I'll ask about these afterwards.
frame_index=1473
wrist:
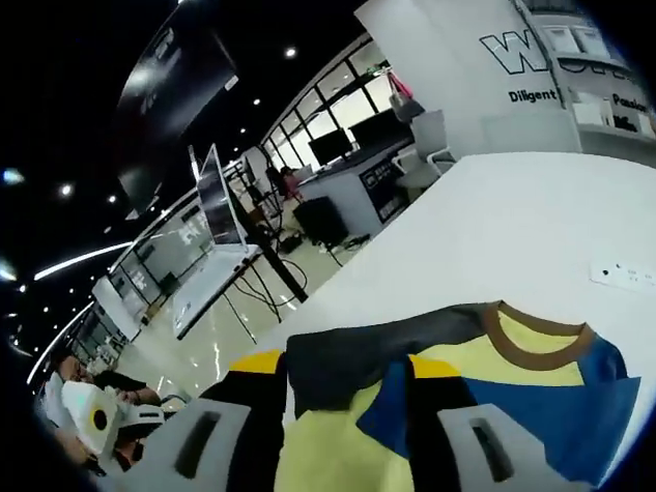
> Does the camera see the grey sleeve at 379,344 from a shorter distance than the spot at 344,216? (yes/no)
Yes
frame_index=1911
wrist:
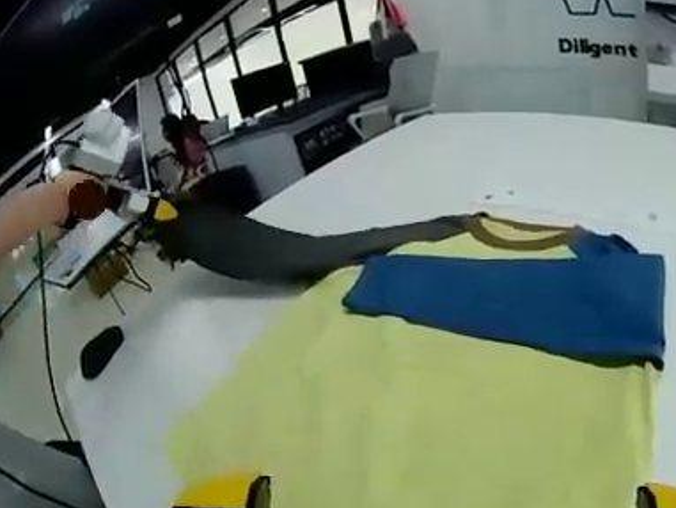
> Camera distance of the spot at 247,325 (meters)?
0.42
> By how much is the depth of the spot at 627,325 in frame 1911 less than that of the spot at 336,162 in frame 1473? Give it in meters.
2.51
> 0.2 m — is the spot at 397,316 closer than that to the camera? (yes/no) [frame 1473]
No
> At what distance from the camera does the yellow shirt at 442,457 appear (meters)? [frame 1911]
0.20
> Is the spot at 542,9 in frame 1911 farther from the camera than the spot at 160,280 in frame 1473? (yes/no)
No
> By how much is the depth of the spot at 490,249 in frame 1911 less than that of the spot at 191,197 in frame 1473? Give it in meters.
4.53
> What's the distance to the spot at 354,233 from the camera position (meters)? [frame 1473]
2.40
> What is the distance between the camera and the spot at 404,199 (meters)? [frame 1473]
2.19
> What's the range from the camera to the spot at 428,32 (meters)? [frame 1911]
2.28
